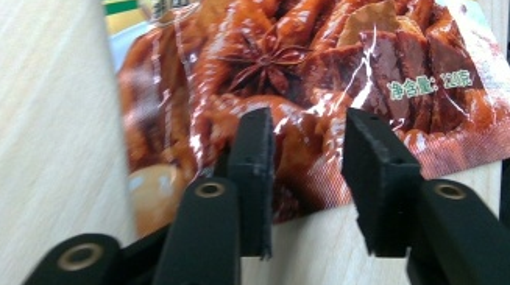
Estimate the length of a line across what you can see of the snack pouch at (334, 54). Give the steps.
Physical size: about 15.9 cm
Endpoints: (120, 85), (490, 32)
Size in the image = sqrt((490 - 120)^2 + (85 - 32)^2) = 374 px
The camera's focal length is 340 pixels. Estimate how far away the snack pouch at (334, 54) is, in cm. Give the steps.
Distance = focal length * physical size / size in the image = 340 * 15.9 / 374 = 14.5 cm
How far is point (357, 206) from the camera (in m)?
0.086
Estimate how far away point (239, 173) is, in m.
0.074
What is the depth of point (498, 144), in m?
0.135
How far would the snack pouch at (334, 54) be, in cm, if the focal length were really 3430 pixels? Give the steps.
Distance = focal length * physical size / size in the image = 3430 * 15.9 / 374 = 145.8 cm
